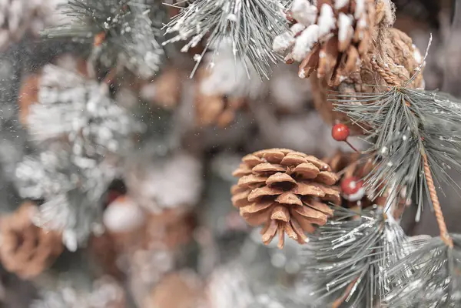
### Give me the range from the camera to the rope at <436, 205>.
25.5 cm

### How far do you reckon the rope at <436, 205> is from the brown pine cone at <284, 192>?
8.1 cm

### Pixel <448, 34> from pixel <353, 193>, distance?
14.1 cm

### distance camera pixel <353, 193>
32.1 cm

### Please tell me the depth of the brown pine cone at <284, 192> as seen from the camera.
28.8 cm

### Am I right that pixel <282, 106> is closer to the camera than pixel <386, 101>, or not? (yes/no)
No

